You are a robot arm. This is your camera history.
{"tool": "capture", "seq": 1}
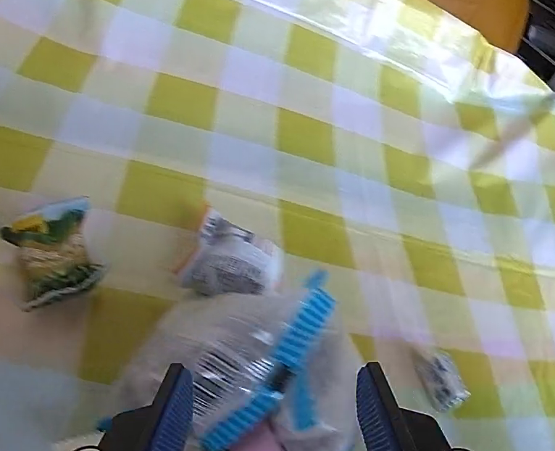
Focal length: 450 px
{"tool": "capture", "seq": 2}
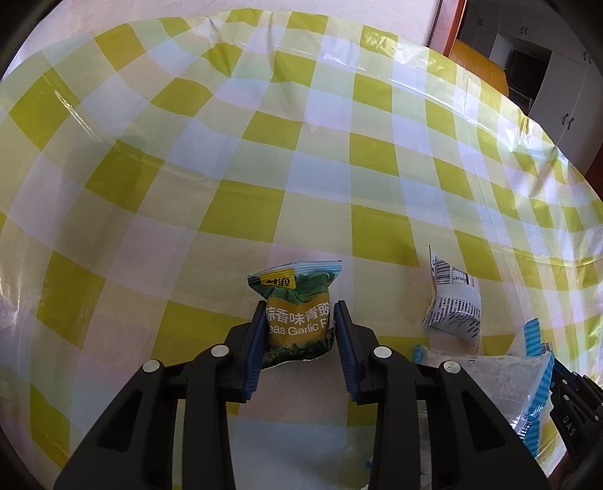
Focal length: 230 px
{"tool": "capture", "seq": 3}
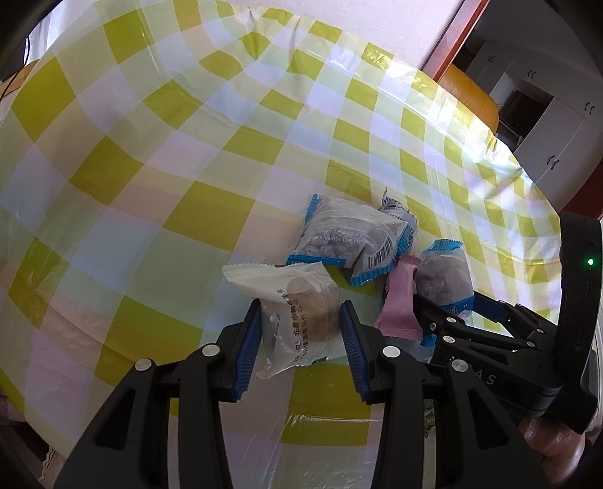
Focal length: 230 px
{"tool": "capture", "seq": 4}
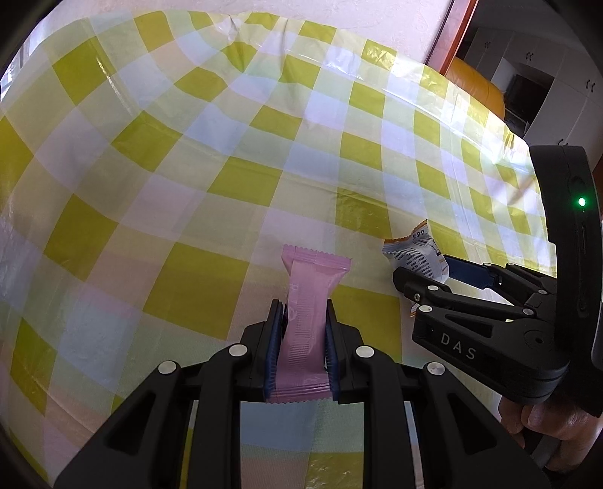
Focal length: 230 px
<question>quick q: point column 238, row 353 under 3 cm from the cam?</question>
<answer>Nope</answer>
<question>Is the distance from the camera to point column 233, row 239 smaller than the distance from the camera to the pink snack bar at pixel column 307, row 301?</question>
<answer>Nope</answer>
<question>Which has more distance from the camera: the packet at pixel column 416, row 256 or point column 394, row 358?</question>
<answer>The packet at pixel column 416, row 256</answer>
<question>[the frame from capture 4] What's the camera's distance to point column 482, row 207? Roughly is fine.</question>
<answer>29 cm</answer>
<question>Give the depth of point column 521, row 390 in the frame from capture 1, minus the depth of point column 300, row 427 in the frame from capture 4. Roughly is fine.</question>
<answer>20 cm</answer>
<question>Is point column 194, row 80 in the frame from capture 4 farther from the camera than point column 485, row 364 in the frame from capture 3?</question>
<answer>Yep</answer>
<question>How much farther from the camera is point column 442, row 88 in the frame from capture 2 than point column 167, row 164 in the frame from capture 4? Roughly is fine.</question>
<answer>7 cm</answer>
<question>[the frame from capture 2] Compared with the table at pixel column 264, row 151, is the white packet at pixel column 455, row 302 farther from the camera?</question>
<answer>Nope</answer>
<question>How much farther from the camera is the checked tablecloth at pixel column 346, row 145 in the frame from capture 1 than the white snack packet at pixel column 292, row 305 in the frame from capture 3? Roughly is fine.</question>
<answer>31 cm</answer>
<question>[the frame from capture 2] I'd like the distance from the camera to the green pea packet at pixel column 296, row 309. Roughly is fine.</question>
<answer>11 cm</answer>
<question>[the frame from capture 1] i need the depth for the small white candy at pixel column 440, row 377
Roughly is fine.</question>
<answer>25 cm</answer>
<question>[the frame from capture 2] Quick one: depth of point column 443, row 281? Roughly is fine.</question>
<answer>13 cm</answer>
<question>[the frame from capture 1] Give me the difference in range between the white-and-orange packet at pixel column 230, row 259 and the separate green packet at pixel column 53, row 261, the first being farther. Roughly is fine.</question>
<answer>4 cm</answer>
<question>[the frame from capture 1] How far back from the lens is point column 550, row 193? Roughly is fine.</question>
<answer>47 cm</answer>
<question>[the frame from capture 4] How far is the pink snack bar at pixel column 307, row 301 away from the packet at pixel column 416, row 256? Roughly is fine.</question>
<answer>10 cm</answer>
